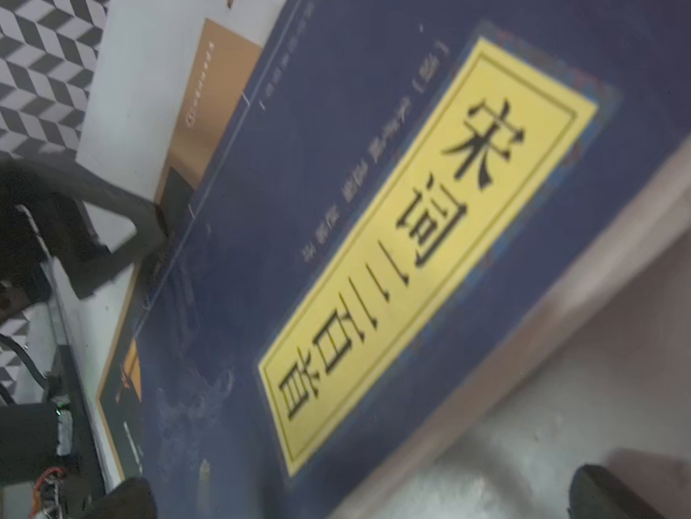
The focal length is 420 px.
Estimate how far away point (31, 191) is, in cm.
18.8
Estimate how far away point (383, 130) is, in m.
0.098
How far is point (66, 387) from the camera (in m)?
0.360
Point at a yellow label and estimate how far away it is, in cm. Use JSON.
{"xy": [497, 134], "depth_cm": 7.6}
